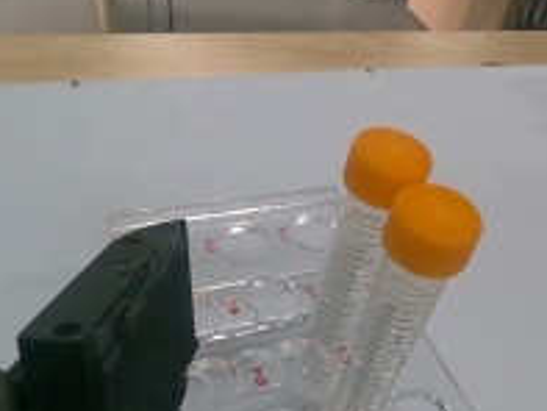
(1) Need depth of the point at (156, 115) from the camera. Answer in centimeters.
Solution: 36.5 centimeters
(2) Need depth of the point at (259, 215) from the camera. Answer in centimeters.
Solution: 20.0 centimeters
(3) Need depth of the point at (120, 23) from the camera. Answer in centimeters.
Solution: 166.4 centimeters
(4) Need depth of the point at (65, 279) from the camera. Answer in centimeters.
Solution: 26.3 centimeters
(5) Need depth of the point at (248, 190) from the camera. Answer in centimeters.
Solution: 32.2 centimeters
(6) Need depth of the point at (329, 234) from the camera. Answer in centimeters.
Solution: 19.9 centimeters
